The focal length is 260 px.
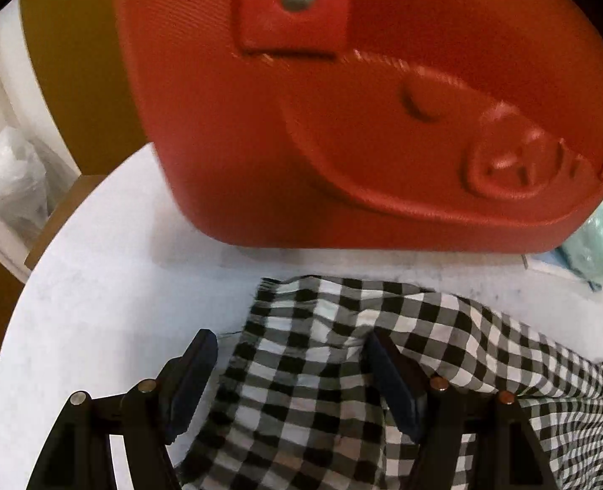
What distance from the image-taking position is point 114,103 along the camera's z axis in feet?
1.028

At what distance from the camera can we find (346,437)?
78mm

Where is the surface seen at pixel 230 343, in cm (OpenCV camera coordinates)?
(-3.0, 4.1, 10.1)

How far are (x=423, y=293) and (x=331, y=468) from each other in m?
0.086

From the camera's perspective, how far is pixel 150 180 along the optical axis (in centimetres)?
14.8

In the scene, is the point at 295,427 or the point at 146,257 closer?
the point at 295,427

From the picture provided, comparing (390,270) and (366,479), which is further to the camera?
(390,270)

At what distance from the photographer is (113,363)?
8.6 cm

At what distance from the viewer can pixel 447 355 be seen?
3.72 inches

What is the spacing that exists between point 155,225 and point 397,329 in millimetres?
135

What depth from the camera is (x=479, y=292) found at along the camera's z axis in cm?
11.9

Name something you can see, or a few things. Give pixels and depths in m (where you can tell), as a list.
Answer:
- red case [356,119]
- checked shirt [314,400]: 0.090 m

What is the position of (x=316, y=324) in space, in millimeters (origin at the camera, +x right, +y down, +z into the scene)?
(6, 33, 104)

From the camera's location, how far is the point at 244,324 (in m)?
0.104

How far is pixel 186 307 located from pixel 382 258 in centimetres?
9.5

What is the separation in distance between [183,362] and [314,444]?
0.194 feet

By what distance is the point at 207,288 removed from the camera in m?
0.110

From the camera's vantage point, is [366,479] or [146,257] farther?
[146,257]
